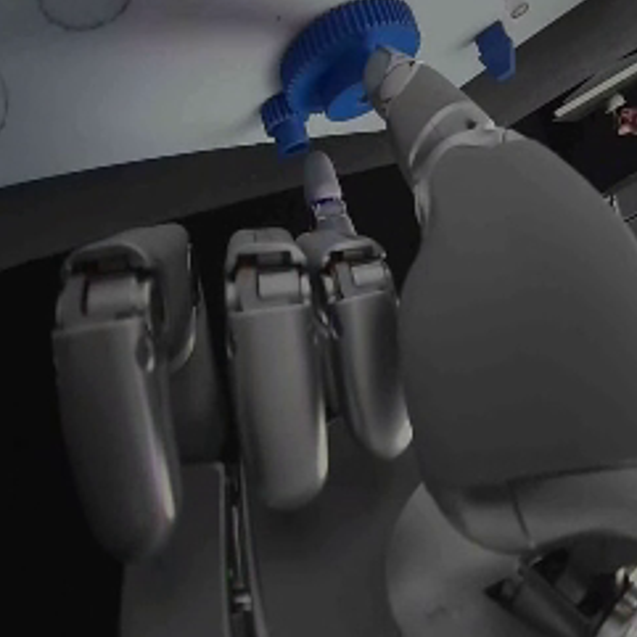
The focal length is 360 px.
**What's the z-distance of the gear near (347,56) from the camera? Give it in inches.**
about 4.5 in

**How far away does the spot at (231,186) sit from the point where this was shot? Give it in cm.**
about 25.3 cm

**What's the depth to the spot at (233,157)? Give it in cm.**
about 20.7 cm

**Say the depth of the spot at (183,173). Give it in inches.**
about 7.7 in

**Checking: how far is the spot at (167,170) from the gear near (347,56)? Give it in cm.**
about 11.8 cm

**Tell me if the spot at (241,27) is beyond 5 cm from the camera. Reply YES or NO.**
YES

